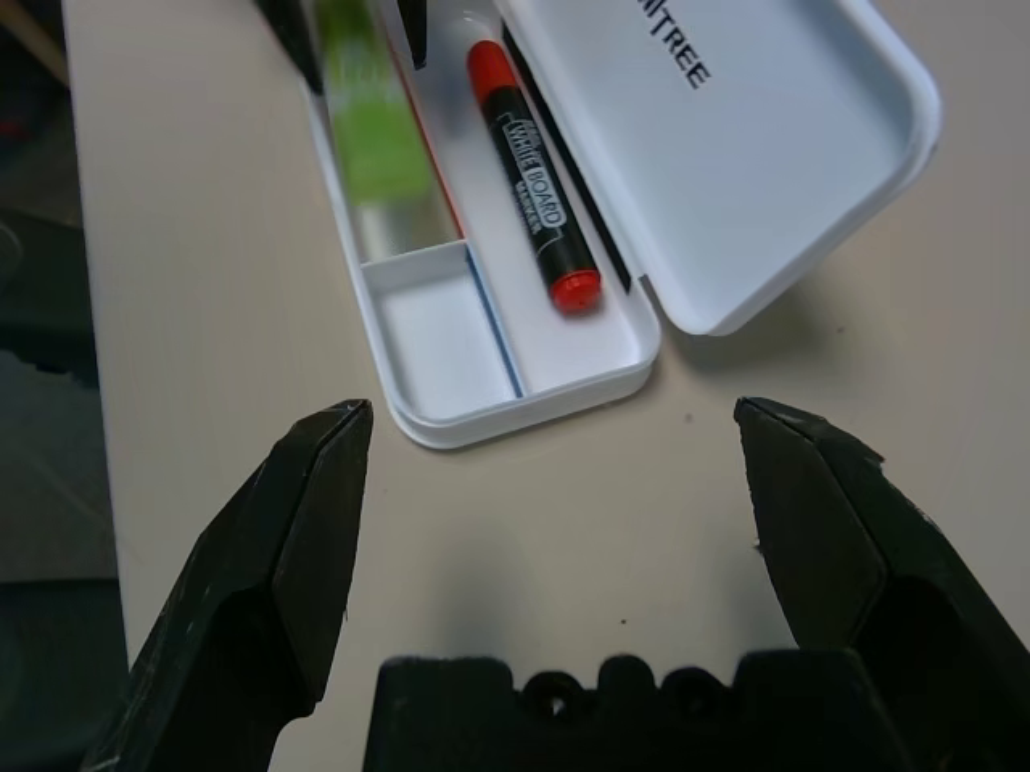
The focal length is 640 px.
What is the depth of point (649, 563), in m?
0.18
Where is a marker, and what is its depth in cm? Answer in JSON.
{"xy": [570, 272], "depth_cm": 20.5}
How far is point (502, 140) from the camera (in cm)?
23.1
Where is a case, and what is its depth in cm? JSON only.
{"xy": [728, 135], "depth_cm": 18.5}
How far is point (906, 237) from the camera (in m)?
0.23
